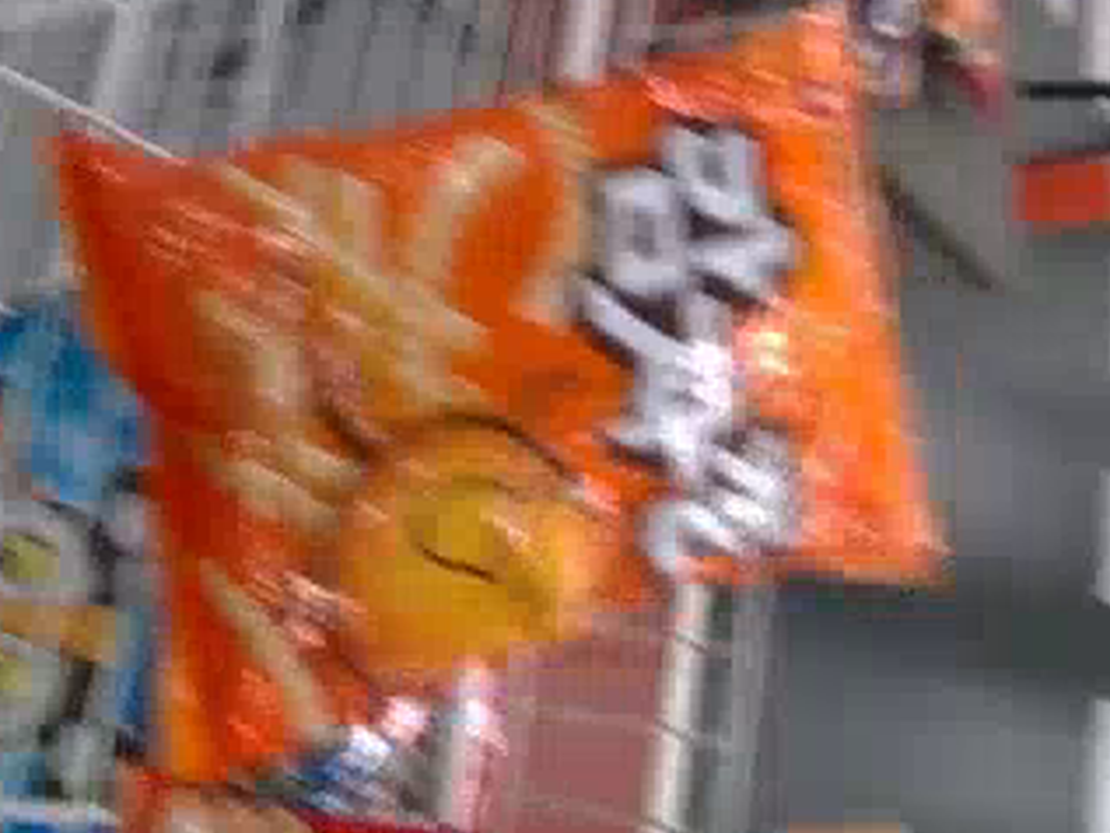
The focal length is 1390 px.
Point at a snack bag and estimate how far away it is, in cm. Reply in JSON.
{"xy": [495, 372], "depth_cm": 34.9}
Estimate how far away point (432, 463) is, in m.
0.34
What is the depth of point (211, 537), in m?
0.35
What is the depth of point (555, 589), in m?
0.34
